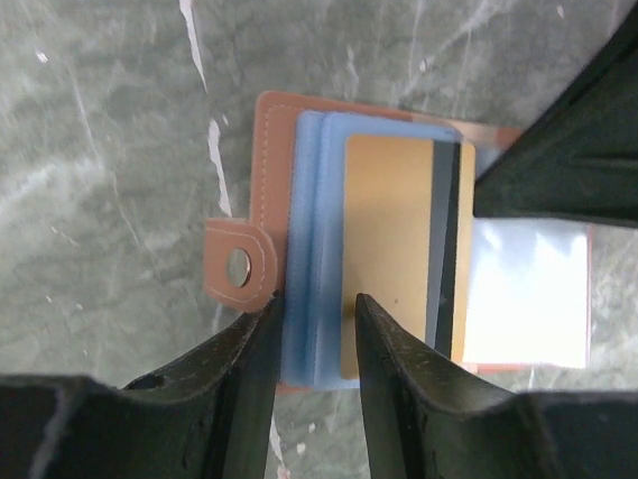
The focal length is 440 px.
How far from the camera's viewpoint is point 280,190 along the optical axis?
146 millimetres

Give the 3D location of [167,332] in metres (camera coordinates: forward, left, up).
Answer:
(0.143, 0.049, -0.030)

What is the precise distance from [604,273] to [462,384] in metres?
0.196

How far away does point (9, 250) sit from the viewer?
0.123 metres

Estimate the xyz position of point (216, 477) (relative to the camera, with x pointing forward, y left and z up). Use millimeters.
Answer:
(63, 15, -35)

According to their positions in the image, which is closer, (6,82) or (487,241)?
(6,82)

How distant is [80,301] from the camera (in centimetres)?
13.2

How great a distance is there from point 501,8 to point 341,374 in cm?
16.0

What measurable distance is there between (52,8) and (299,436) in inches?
6.33

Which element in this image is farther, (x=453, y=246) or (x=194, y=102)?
(x=453, y=246)

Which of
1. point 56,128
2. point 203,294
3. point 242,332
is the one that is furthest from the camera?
point 203,294

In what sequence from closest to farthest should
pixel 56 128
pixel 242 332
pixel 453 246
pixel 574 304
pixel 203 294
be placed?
1. pixel 242 332
2. pixel 56 128
3. pixel 203 294
4. pixel 453 246
5. pixel 574 304

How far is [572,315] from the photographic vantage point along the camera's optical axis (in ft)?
0.639

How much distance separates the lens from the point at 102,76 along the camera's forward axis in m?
0.128

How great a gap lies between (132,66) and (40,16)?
2.5 cm

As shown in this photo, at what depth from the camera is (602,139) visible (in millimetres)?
139

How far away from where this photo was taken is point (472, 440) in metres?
0.040

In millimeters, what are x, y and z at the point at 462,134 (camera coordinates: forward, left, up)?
(171, -56, 41)

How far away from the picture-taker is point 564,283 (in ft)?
0.630

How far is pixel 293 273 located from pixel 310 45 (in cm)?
7.8

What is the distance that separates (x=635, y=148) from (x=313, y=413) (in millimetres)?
143

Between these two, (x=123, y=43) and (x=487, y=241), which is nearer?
(x=123, y=43)

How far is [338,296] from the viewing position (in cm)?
14.9
